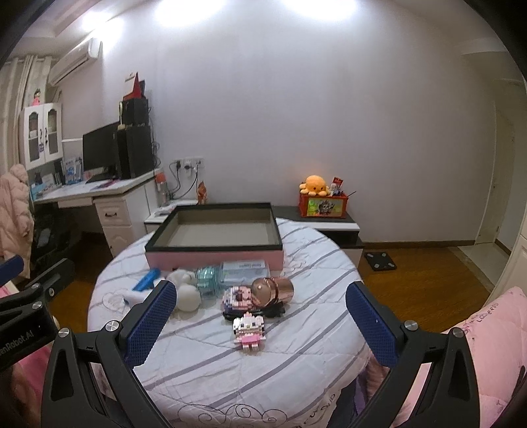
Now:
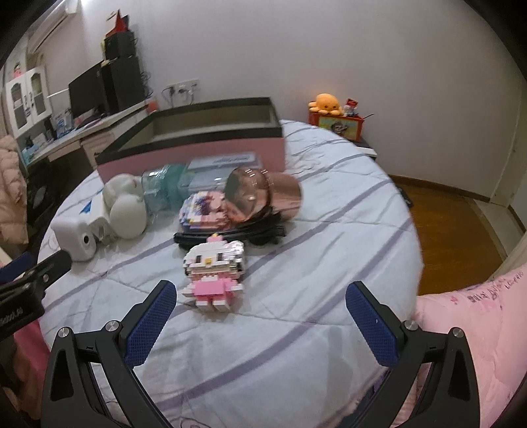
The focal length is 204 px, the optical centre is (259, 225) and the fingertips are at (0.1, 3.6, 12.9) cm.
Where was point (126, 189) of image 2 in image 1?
[185, 281]
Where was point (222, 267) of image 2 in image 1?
[255, 329]
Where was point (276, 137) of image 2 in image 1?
[278, 250]
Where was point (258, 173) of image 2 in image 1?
[270, 281]
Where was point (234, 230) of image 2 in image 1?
[257, 310]
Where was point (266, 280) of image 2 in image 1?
[276, 335]
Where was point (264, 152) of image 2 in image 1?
[270, 258]
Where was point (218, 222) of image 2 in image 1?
[248, 306]
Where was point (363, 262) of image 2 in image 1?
[327, 325]
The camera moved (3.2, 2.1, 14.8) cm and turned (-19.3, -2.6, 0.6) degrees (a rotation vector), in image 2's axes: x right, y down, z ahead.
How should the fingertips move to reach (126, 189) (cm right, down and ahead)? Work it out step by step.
Same point in image 1: (185, 281)
Lens distortion: too large to triangulate
Depth by eye ≈ 17.6 cm
Right of the camera ≈ -13.7 cm
Down from the camera ≈ -3.8 cm
From the fingertips = (right, down, depth) - fingertips = (-13.7, -3.8, 17.6) - (0.1, 3.6, 12.9) = (-13.8, -7.4, 4.7) cm
Between the fingers? no
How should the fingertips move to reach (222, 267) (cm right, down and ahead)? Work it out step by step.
Same point in image 1: (255, 329)
Lens distortion: small
With the camera's turn undone = (255, 329) rotated by (19.3, 2.6, -0.6) degrees = (265, 253)
Parallax in x = 265 - 222 = 43 px
Pixels from centre = 265 - 259 = 6 px
Depth = (focal length × move right - pixels from centre × move ahead) / parallax = (204 × 3.2 - 6 × 14.8) / 43 = (652.8 - 88.8) / 43 = 564 / 43 = 13.1 cm
Right of the camera ≈ -2.5 cm
Down from the camera ≈ 2.8 cm
From the fingertips = (right, down, depth) - fingertips = (-2.5, 2.8, 13.1) - (0.1, 3.6, 12.9) = (-2.6, -0.8, 0.2) cm
Between the fingers? maybe
